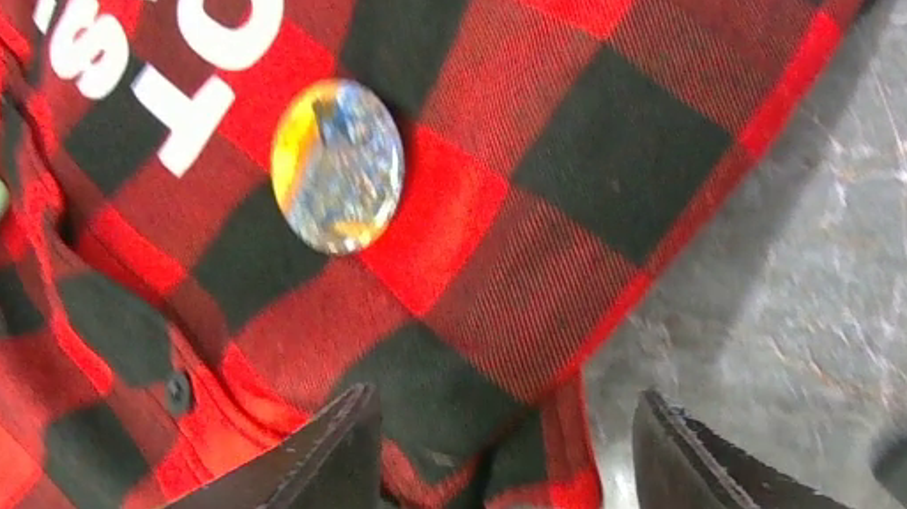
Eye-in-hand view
What about the garment at (587,32), within 5 cm of the jaw tips? Format: JSON -> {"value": false}
Does aligning the hand with the round badge at (338,151) involve moving right? Format: JSON -> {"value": false}
camera to the round badge at (338,151) distance pls
[centimeters] Format: JSON -> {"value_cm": 19.6}
